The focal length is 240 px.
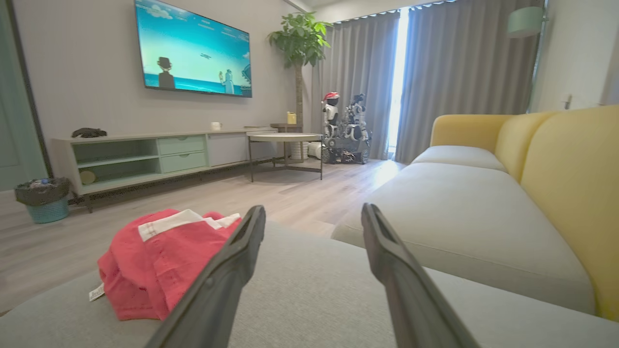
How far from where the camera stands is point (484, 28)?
9.100 ft

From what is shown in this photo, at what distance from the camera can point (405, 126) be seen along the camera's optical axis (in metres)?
3.499

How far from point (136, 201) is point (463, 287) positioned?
2.174 m

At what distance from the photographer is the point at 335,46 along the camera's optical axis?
12.438 ft

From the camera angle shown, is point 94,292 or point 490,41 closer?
point 94,292

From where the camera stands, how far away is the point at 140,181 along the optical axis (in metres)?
1.840

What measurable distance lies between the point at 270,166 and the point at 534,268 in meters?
2.994

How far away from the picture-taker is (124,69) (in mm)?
1871

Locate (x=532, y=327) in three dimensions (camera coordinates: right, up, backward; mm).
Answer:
(265, -161, -270)

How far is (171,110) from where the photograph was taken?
7.370 feet

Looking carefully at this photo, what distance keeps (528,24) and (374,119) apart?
6.458 feet

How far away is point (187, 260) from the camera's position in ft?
1.010

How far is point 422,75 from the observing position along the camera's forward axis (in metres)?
3.234

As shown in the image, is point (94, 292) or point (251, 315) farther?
point (94, 292)

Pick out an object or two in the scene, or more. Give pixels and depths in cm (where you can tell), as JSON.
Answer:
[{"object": "garment", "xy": [154, 261], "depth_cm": 30.6}, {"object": "TV cabinet", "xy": [145, 154], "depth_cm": 198.6}, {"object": "round coffee table", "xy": [285, 140]}]

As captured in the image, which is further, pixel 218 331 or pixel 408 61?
pixel 408 61

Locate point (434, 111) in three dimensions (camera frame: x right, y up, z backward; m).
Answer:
(1.719, 1.125, -3.250)

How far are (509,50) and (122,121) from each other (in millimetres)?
4124
